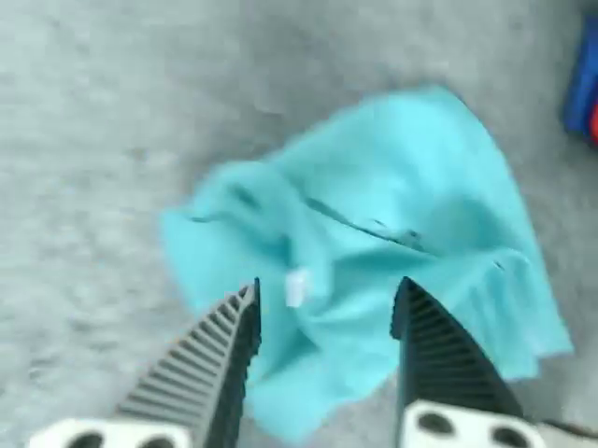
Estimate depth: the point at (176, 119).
about 0.220 m
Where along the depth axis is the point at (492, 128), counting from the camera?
about 0.234 m
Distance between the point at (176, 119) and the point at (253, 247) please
about 0.078 m
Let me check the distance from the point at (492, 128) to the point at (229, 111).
about 0.144 m
